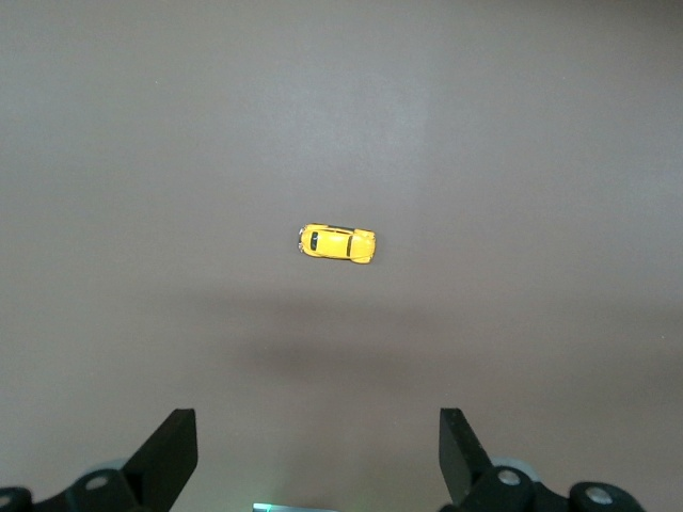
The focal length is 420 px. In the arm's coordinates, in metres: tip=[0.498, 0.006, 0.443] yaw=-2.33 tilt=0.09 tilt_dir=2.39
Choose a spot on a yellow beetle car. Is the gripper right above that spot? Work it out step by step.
Yellow beetle car: at (321, 240)
Where the gripper would land: (337, 251)
Error right in the picture ≈ -0.021 m
Error up in the picture ≈ 0.015 m
Picture right, in the arm's axes = (cos(yaw), sin(yaw)) = (cos(-2.33), sin(-2.33)) = (-0.688, -0.725)
Picture up, in the arm's axes = (-sin(yaw), cos(yaw)) = (0.725, -0.688)
Move = error right × picture right + error up × picture up = -0.021 × (-0.688, -0.725) + 0.015 × (0.725, -0.688) = (0.025, 0.005) m
Target = tip + move = (0.498, 0.006) + (0.025, 0.005) = (0.523, 0.011) m
Distance to move = √(0.025² + 0.005²) = 0.025 m
Lined up (within 0.02 m)? 0.025 ≥ 0.02, so no
